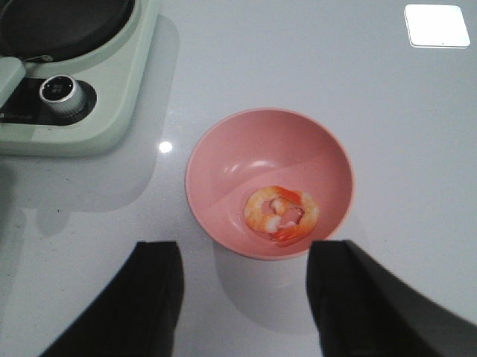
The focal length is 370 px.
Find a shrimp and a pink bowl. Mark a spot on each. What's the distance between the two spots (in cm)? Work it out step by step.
Shrimp: at (262, 222), depth ≈ 32.1 cm
Pink bowl: at (258, 148), depth ≈ 34.2 cm
Gap across the image ≈ 6.7 cm
Depth gap = 34.2 - 32.1 = 2.1 cm
Distance = √(gap across the image² + depth gap²) = √(6.7² + 2.1²) = 7.0 cm
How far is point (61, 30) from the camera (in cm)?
36.8
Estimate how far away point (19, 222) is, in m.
0.345
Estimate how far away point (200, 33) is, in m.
0.454
